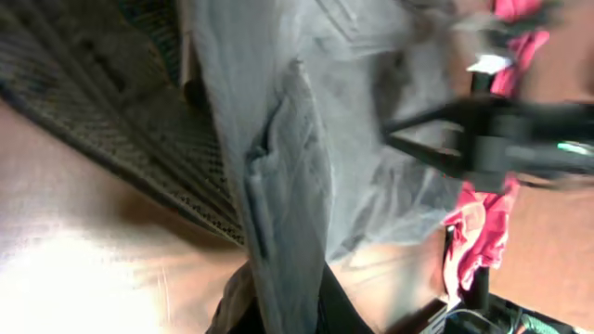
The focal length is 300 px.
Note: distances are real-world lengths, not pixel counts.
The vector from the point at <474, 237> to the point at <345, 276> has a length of 352 mm.
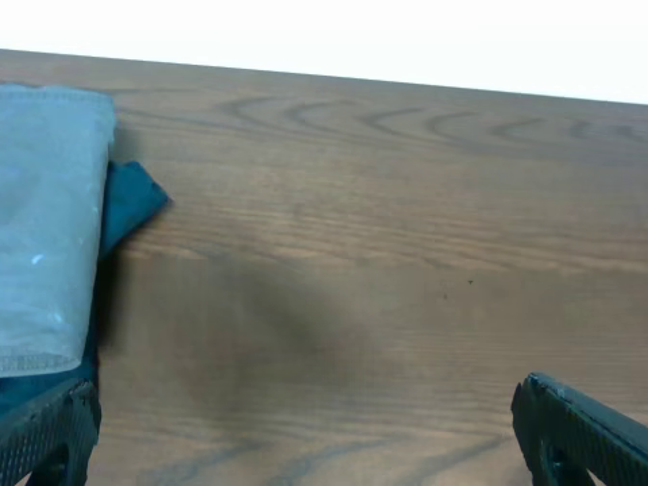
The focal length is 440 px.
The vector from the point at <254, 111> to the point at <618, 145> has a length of 559 mm.
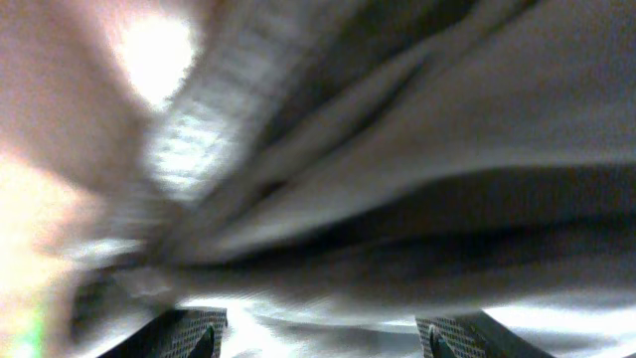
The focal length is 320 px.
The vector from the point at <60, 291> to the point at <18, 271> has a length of 14 mm.
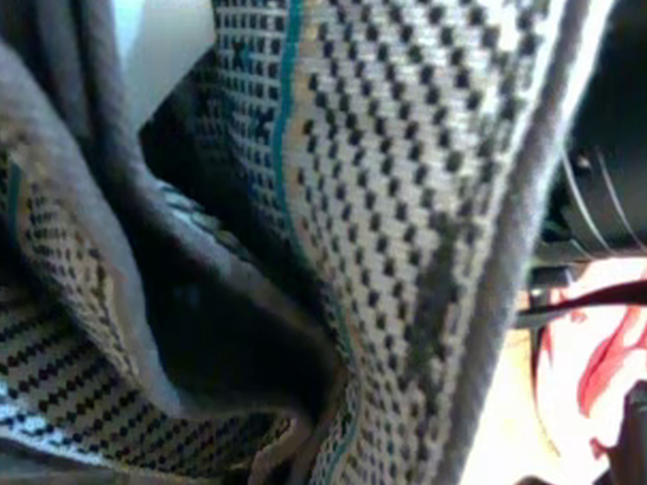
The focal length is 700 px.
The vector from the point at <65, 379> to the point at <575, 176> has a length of 78 mm.
